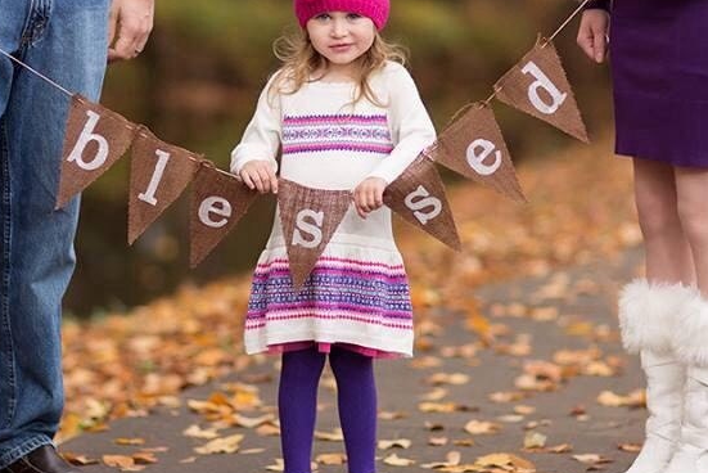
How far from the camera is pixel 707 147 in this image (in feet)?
13.6

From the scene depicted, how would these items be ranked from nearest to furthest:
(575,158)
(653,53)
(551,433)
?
1. (653,53)
2. (551,433)
3. (575,158)

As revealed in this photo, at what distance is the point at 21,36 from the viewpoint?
167 inches

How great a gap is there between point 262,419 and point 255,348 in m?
1.54

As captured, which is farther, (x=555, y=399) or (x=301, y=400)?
(x=555, y=399)

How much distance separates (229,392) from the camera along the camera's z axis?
6.22 metres

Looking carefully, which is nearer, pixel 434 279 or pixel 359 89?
pixel 359 89

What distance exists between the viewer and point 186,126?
70.4ft

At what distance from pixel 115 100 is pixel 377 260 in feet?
62.3

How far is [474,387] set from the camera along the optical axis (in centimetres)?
627

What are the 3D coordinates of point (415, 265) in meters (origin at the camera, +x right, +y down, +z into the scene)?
(0.40, 0.19, 9.79)

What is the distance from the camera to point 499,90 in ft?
14.0

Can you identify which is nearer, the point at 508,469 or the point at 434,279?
the point at 508,469

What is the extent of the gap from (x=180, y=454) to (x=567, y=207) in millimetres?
7734

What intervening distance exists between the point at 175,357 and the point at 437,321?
136 cm

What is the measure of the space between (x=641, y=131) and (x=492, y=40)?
21660mm

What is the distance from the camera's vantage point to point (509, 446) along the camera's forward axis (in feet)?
17.1

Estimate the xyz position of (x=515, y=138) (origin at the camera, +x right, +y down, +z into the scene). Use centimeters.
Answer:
(219, -133, 2055)

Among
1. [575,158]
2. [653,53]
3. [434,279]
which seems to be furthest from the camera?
[575,158]

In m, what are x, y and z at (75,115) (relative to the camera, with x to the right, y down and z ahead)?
(-0.78, -0.34, 4.21)

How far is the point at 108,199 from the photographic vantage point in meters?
17.1

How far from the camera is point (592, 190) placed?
43.8ft

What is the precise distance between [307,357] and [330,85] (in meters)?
0.77
